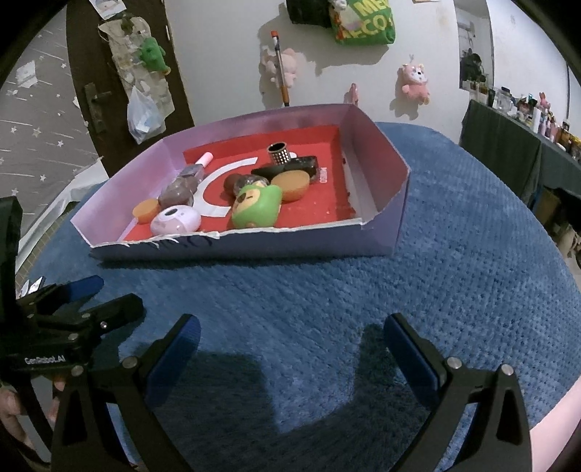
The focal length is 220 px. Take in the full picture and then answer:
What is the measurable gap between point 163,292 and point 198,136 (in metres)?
0.26

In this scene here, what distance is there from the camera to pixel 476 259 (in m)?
0.14

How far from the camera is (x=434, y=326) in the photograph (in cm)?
11.0

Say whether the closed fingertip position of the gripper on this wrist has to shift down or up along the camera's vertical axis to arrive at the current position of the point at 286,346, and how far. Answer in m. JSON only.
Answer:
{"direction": "down", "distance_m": 0.018}

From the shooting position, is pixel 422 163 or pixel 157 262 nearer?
pixel 157 262

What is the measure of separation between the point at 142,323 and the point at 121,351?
0.105ft

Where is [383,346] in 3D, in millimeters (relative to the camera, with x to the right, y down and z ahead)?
(53, 53, 111)

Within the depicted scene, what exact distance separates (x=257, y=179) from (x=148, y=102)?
1041 mm

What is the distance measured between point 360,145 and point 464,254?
0.552 ft

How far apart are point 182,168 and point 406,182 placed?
36.5 cm

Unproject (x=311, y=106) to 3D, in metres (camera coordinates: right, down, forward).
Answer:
(0.029, -0.201, 0.260)

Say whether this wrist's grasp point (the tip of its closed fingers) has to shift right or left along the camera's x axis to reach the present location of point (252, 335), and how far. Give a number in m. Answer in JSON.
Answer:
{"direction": "left", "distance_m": 0.025}

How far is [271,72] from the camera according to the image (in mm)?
924

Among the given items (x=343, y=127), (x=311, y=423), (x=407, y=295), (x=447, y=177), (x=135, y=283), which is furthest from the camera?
(x=343, y=127)

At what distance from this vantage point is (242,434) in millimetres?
87

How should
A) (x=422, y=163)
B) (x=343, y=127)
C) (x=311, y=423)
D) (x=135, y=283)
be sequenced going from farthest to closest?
(x=343, y=127)
(x=422, y=163)
(x=135, y=283)
(x=311, y=423)

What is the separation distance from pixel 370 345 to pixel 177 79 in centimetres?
163.1

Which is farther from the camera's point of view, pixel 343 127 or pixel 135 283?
pixel 343 127

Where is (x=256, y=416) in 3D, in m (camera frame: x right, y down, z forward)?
(-0.018, 0.087, 0.094)

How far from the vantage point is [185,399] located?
0.331 feet

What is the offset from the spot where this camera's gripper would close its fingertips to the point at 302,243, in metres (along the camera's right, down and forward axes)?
(0.006, -0.042, 0.014)

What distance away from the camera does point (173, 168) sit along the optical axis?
34.1 centimetres

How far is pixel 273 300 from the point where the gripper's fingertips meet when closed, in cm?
1.9

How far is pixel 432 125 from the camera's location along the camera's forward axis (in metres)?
1.02

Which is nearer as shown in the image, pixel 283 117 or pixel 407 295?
pixel 407 295

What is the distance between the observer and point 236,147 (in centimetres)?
31.0

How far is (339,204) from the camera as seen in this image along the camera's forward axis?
198mm
